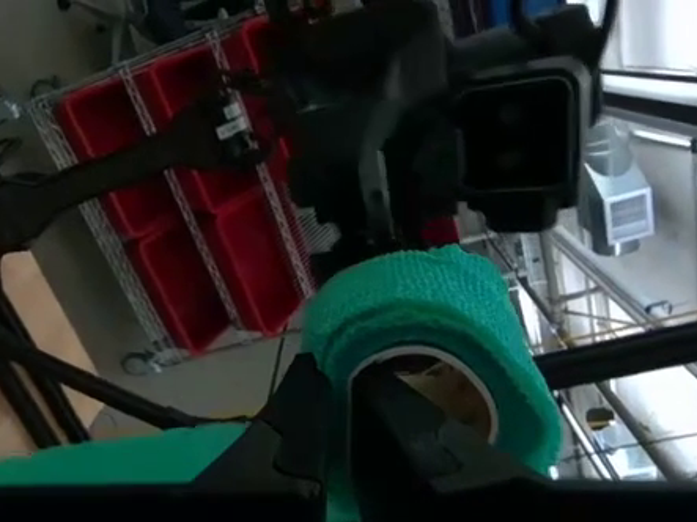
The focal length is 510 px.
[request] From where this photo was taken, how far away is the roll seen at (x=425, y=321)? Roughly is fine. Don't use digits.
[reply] Nine centimetres
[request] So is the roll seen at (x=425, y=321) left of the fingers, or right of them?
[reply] Right
